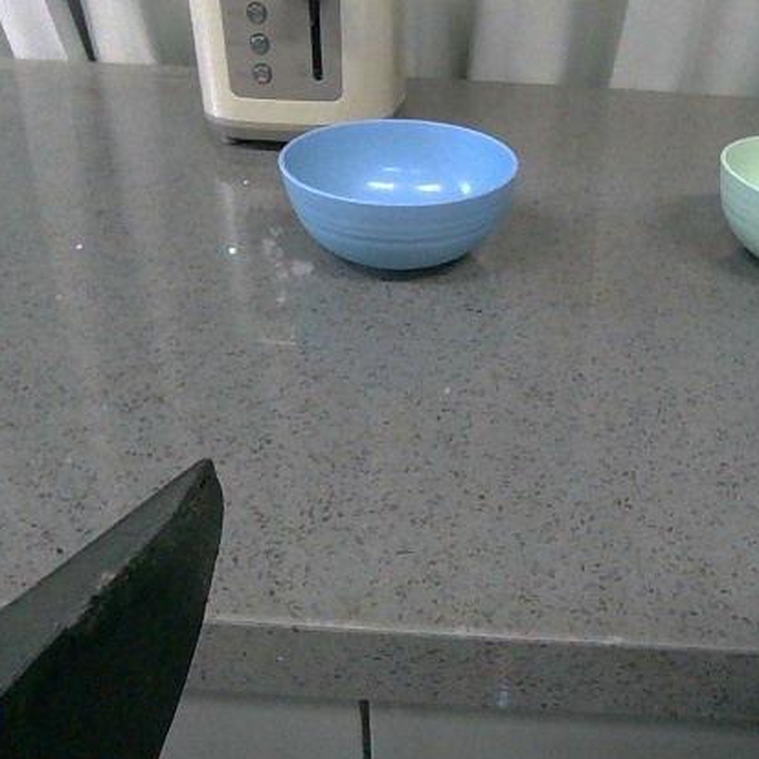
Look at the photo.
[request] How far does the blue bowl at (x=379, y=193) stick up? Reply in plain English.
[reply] The blue bowl at (x=379, y=193) rises 5.6 cm from the work surface.
